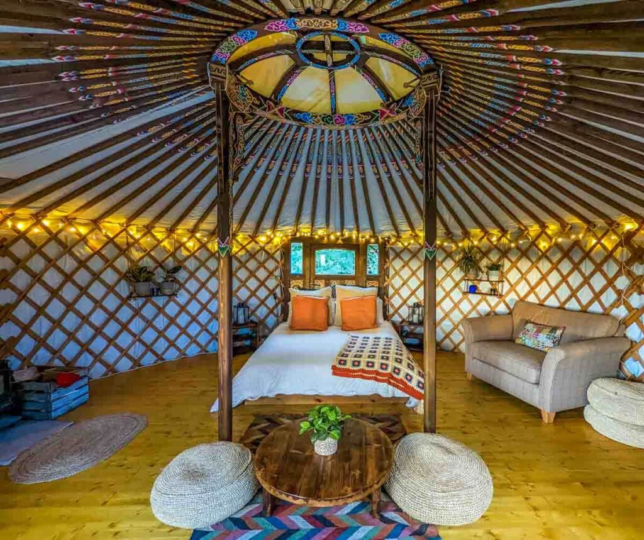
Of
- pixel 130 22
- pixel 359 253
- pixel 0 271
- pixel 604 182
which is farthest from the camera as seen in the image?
pixel 359 253

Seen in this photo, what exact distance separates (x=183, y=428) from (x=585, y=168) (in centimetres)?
390

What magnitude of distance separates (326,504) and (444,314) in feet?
12.7

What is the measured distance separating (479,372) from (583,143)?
7.93 ft

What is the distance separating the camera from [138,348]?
4273 mm

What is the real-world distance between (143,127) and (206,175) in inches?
39.3

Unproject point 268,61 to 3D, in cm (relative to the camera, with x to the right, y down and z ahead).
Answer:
(-37, -143, 224)

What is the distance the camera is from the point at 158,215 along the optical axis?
3.85m

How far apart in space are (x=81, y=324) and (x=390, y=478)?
374cm

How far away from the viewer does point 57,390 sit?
290 centimetres

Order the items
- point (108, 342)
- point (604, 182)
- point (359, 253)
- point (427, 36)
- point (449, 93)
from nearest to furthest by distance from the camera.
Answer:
point (427, 36), point (449, 93), point (604, 182), point (108, 342), point (359, 253)

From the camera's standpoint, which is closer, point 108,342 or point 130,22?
point 130,22

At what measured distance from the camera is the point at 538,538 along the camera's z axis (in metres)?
1.65

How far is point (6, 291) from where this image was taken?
3262mm

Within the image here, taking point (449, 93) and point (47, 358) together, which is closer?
point (449, 93)

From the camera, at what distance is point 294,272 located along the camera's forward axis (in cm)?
510

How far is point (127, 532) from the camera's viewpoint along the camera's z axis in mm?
1693

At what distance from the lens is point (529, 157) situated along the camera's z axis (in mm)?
2607

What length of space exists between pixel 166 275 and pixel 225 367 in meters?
2.60

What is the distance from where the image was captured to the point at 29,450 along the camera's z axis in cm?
238

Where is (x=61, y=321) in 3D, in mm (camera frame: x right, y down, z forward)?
(-2874, 568, 3590)

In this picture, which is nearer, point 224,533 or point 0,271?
point 224,533

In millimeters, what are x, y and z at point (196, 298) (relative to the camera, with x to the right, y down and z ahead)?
(-1829, 412, 4746)
